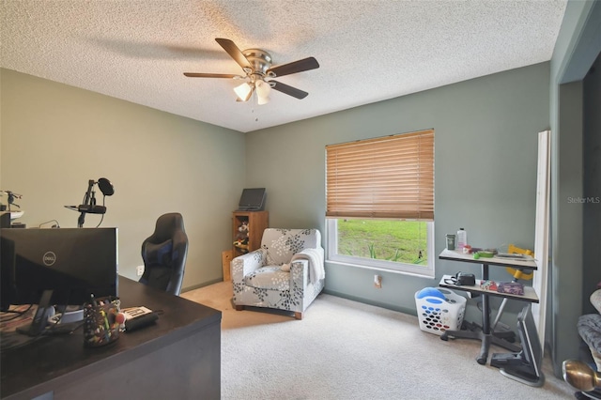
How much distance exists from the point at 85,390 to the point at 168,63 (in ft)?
7.59

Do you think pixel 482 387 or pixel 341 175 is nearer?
pixel 482 387

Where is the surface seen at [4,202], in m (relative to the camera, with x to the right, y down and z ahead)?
(-2.64, 0.02, 2.25)

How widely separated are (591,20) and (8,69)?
416cm

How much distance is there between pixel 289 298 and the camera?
2.71m

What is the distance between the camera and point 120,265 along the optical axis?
2.91 metres

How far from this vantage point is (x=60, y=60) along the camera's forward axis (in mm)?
2135

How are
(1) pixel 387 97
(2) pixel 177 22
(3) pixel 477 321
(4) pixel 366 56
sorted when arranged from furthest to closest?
(1) pixel 387 97 → (3) pixel 477 321 → (4) pixel 366 56 → (2) pixel 177 22

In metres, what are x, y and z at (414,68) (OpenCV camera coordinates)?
(1.02, -1.18, 2.26)

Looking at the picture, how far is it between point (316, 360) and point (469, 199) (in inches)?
81.2

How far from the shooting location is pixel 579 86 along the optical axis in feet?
5.82

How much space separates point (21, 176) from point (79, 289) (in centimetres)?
220

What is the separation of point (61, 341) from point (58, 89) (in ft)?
9.10

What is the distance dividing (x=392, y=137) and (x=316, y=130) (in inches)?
42.3

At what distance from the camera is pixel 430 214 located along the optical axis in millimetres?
2719

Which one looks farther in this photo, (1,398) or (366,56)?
(366,56)

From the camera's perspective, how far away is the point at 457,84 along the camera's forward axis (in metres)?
2.56

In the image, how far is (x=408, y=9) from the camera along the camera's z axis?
1.58 meters

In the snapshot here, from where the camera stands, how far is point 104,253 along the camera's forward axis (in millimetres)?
1024

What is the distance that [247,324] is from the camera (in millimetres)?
2586

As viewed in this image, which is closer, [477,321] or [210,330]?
[210,330]

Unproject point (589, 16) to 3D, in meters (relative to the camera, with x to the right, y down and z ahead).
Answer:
(1.40, -0.89, 1.23)

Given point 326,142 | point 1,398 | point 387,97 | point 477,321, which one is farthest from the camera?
point 326,142
